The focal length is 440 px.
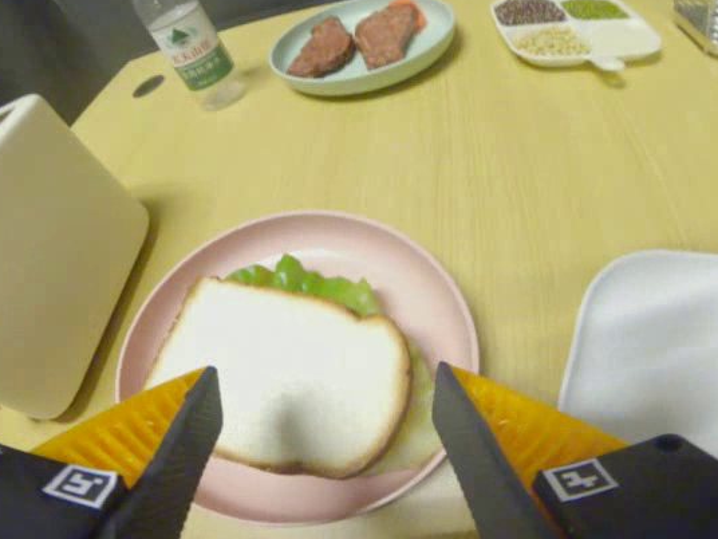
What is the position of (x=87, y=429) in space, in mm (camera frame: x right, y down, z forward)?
(-73, 55, 98)

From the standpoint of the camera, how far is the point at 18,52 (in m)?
0.557

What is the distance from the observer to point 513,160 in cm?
30.1

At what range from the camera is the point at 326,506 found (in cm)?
20.0

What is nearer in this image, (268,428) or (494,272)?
(268,428)

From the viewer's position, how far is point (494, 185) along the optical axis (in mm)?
293

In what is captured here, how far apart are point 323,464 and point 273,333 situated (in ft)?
0.275

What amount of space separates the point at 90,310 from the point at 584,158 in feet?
1.262

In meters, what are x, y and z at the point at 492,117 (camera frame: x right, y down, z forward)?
(0.112, -0.140, 0.330)

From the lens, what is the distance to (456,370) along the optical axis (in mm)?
156

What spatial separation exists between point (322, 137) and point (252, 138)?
76 mm

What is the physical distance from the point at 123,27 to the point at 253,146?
24.30 inches

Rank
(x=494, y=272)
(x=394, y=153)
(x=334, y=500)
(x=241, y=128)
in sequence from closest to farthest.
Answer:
(x=334, y=500) → (x=494, y=272) → (x=394, y=153) → (x=241, y=128)

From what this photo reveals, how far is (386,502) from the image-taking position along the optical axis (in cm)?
18.5

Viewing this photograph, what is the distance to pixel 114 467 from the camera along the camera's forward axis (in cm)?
8.4

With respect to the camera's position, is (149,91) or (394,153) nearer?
(394,153)

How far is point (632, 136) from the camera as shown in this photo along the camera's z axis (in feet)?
0.919

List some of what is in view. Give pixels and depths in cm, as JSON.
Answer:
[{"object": "pink plate", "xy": [403, 274], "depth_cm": 25.7}]
